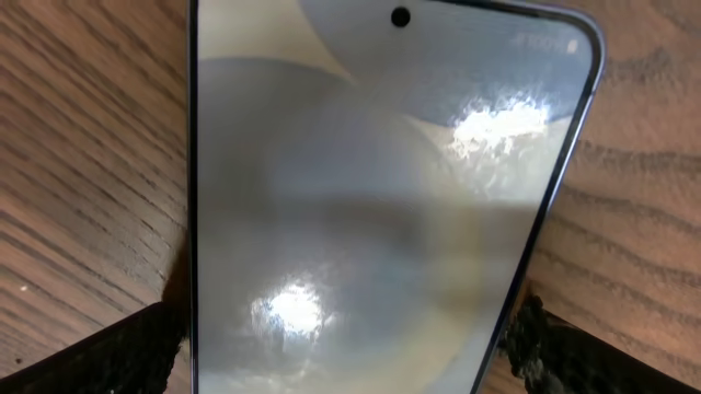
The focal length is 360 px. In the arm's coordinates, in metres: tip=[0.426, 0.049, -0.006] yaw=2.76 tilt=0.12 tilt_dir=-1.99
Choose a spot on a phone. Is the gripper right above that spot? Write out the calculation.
Phone: at (388, 111)
Going straight down, the gripper lands at: (348, 323)
Gap right in the picture ~ 0.009 m
Gap up in the picture ~ 0.055 m
Picture right, in the arm's axes = (cos(yaw), sin(yaw)) = (cos(2.76), sin(2.76)) = (-0.928, 0.372)
Picture up, in the arm's axes = (-sin(yaw), cos(yaw)) = (-0.372, -0.928)
Move = gap right * picture right + gap up * picture up = 0.009 * (-0.928, 0.372) + 0.055 * (-0.372, -0.928) = (-0.029, -0.048) m
Goal = tip + move = (0.426, 0.049) + (-0.029, -0.048) = (0.397, 0.001) m
Length of the move = sqrt((-0.029)**2 + (-0.048)**2) = 0.056 m
Lined up (within 0.02 m)? 0.056 >= 0.02, so no
